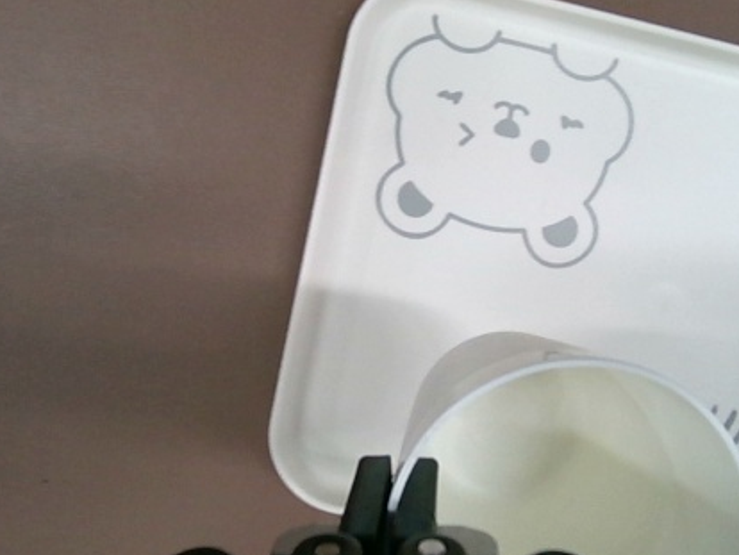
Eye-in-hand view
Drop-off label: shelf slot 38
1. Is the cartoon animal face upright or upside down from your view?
It's upside down from my view.
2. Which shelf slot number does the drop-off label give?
The label gives shelf slot 38.
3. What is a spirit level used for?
It's used to check whether a surface is perfectly horizontal or vertical.
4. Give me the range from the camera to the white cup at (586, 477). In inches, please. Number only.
8.2
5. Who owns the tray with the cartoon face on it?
Can't tell from a photo.
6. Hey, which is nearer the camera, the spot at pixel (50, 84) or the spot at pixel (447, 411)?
spot at pixel (447, 411)
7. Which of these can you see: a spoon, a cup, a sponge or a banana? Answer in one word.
Cup
